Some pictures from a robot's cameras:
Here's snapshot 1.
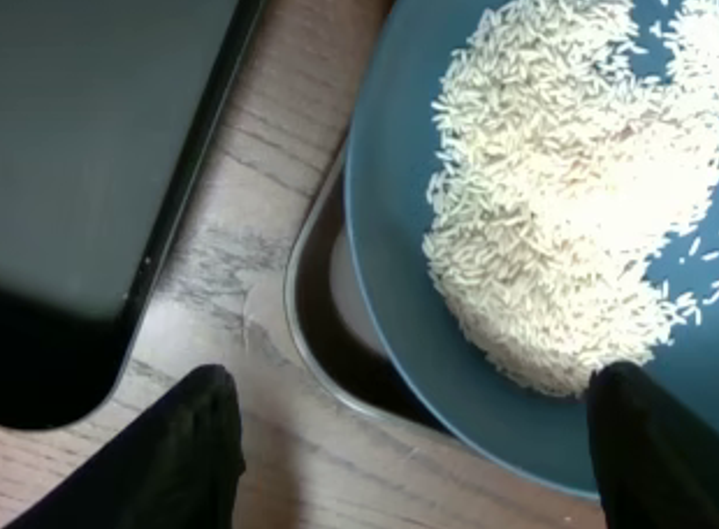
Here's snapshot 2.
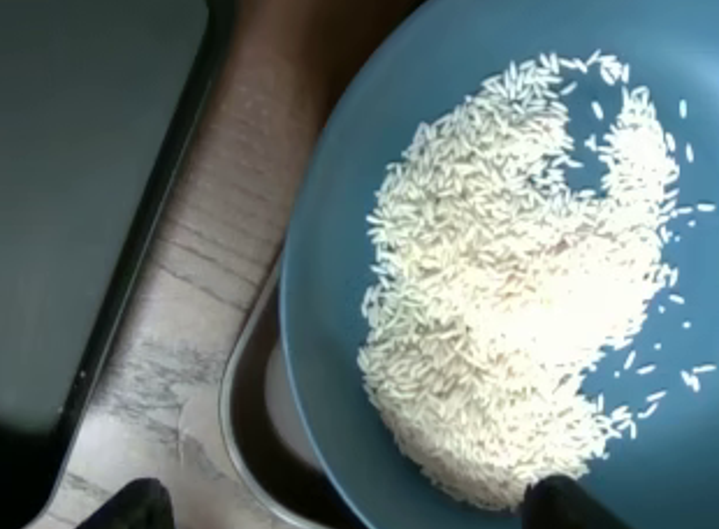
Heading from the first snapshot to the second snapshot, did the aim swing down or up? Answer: up
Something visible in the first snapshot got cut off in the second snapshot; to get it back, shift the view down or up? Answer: down
